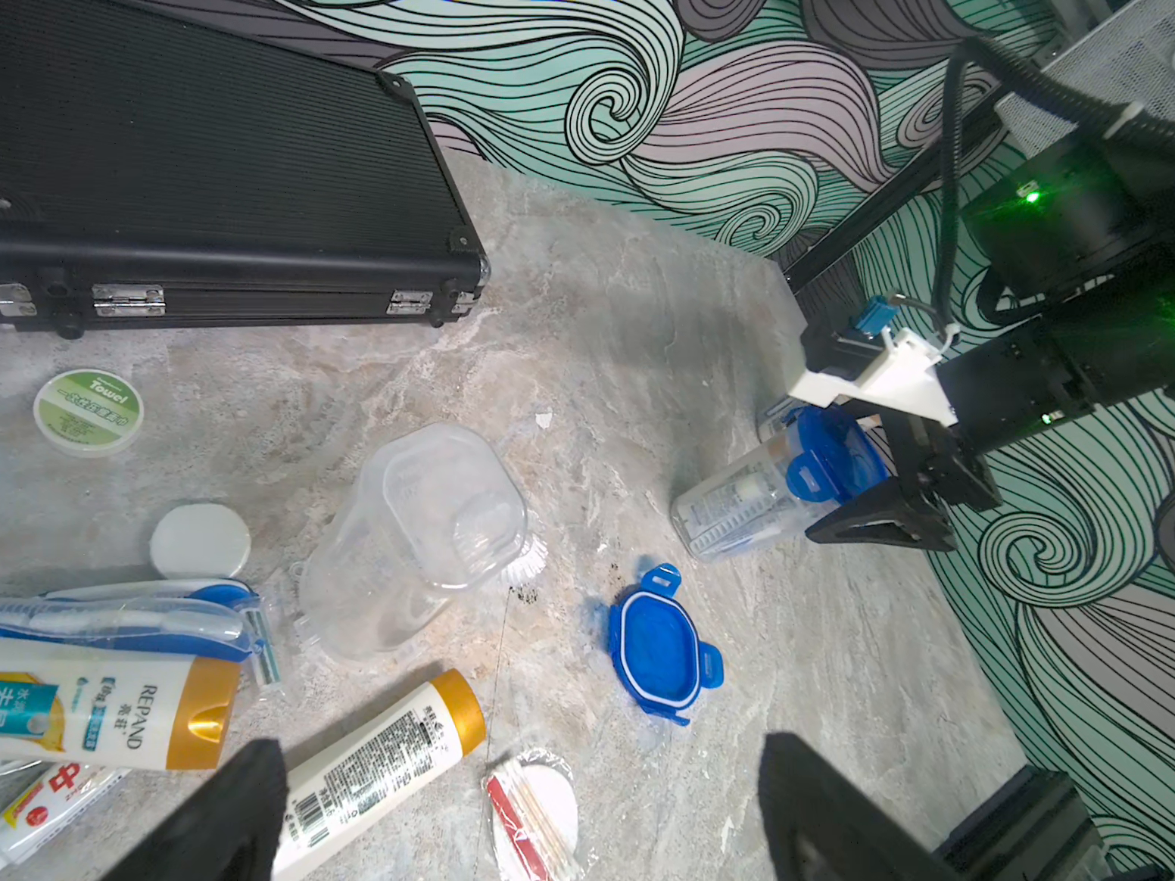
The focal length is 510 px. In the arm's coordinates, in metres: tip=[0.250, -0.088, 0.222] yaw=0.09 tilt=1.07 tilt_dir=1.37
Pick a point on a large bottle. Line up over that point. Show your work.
Large bottle: pixel (41, 706)
Where the gripper would land: (329, 771)
Error right in the picture ≈ -0.115 m
Error up in the picture ≈ 0.019 m
Picture right, in the arm's axes = (cos(yaw), sin(yaw)) = (cos(0.09), sin(0.09)) = (0.996, 0.090)
Picture up, in the arm's axes = (-sin(yaw), cos(yaw)) = (-0.090, 0.996)
Move = error right × picture right + error up × picture up = -0.115 × (0.996, 0.090) + 0.019 × (-0.090, 0.996) = (-0.116, 0.009) m
Target = tip + move = (0.250, -0.088) + (-0.116, 0.009) = (0.134, -0.079) m
Distance to move = √((-0.116)² + 0.009²) = 0.116 m
Already lined up (within 0.02 m)? 0.116 ≥ 0.02, so no
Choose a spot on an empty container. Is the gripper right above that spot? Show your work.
Empty container: pixel (416, 534)
Where the gripper would land: (329, 771)
Error right in the picture ≈ -0.001 m
Error up in the picture ≈ 0.072 m
Picture right, in the arm's axes = (cos(yaw), sin(yaw)) = (cos(0.09), sin(0.09)) = (0.996, 0.090)
Picture up, in the arm's axes = (-sin(yaw), cos(yaw)) = (-0.090, 0.996)
Move = error right × picture right + error up × picture up = -0.001 × (0.996, 0.090) + 0.072 × (-0.090, 0.996) = (-0.007, 0.072) m
Target = tip + move = (0.250, -0.088) + (-0.007, 0.072) = (0.243, -0.016) m
Distance to move = √((-0.007)² + 0.072²) = 0.072 m
Lined up (within 0.02 m)? 0.072 ≥ 0.02, so no
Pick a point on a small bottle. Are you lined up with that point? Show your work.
Small bottle: pixel (378, 755)
Where the gripper would land: (329, 771)
Error right in the picture ≈ 0.023 m
Error up in the picture ≈ 0.007 m
Picture right, in the arm's axes = (cos(yaw), sin(yaw)) = (cos(0.09), sin(0.09)) = (0.996, 0.090)
Picture up, in the arm's axes = (-sin(yaw), cos(yaw)) = (-0.090, 0.996)
Move = error right × picture right + error up × picture up = 0.023 × (0.996, 0.090) + 0.007 × (-0.090, 0.996) = (0.022, 0.009) m
Target = tip + move = (0.250, -0.088) + (0.022, 0.009) = (0.272, -0.079) m
Distance to move = √(0.022² + 0.009²) = 0.024 m
Lined up (within 0.02 m)? 0.024 ≥ 0.02, so no
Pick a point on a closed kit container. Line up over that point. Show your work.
Closed kit container: pixel (739, 499)
Where the gripper would land: (329, 771)
Error right in the picture ≈ 0.274 m
Error up in the picture ≈ 0.176 m
Picture right, in the arm's axes = (cos(yaw), sin(yaw)) = (cos(0.09), sin(0.09)) = (0.996, 0.090)
Picture up, in the arm's axes = (-sin(yaw), cos(yaw)) = (-0.090, 0.996)
Move = error right × picture right + error up × picture up = 0.274 × (0.996, 0.090) + 0.176 × (-0.090, 0.996) = (0.257, 0.200) m
Target = tip + move = (0.250, -0.088) + (0.257, 0.200) = (0.507, 0.112) m
Distance to move = √(0.257² + 0.200²) = 0.326 m
Already lined up (within 0.02 m)? 0.326 ≥ 0.02, so no
